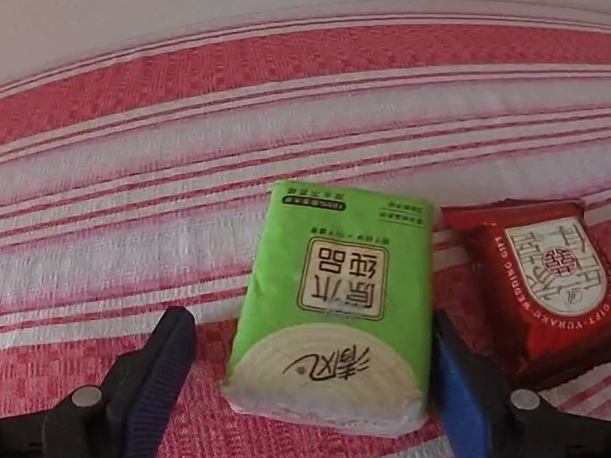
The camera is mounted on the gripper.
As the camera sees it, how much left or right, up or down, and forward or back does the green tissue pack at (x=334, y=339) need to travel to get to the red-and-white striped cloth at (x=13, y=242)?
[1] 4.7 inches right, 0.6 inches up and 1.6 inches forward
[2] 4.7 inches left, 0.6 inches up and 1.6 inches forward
2

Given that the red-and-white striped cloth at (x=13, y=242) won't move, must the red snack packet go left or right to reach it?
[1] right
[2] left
2

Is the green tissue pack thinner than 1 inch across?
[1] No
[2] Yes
1

